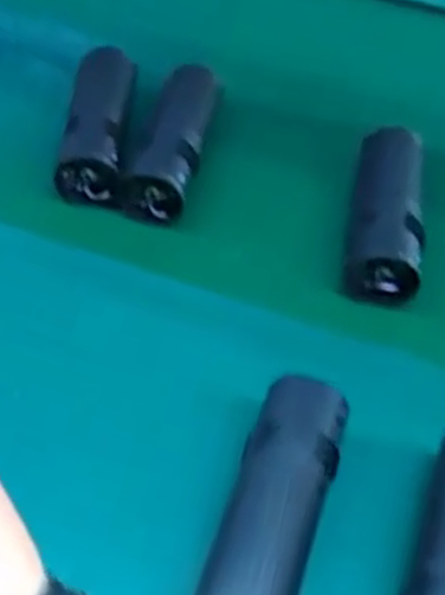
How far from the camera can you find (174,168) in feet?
2.413

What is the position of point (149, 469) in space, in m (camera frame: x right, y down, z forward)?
(-0.056, 0.130, 0.699)

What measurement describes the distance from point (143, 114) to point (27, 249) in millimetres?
165

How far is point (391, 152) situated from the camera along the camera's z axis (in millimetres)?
775

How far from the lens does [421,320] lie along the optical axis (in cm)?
74.9

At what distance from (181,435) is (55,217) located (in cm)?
22.0

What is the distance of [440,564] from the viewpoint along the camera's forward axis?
53.3cm

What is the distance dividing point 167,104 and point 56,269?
0.584 feet

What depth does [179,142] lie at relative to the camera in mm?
765

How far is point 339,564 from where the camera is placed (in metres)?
0.555

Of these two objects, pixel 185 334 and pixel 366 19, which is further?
pixel 366 19

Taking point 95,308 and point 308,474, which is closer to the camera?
point 308,474

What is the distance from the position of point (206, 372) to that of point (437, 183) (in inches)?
10.35

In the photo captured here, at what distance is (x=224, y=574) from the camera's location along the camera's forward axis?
512mm

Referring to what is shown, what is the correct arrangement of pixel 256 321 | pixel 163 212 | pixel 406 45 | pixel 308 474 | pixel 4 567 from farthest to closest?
pixel 406 45 → pixel 163 212 → pixel 256 321 → pixel 308 474 → pixel 4 567

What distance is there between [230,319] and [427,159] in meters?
0.243

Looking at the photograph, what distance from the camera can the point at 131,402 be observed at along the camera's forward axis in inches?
27.81

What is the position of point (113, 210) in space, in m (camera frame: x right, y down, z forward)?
(-0.093, -0.074, 0.769)

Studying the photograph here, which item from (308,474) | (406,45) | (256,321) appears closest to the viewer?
(308,474)

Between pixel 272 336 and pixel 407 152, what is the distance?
210 millimetres

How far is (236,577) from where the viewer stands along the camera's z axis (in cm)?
50.6

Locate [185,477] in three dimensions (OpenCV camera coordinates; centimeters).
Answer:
(-2.8, 13.3, 68.6)

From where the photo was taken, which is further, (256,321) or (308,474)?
(256,321)
